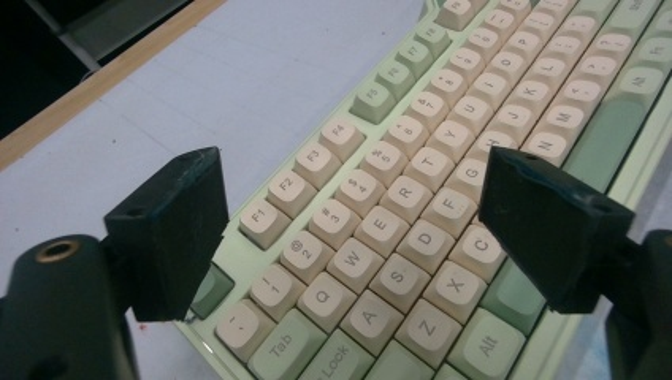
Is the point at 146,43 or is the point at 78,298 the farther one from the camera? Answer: the point at 146,43
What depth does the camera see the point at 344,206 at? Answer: 15.1 centimetres
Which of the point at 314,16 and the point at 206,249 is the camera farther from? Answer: the point at 314,16
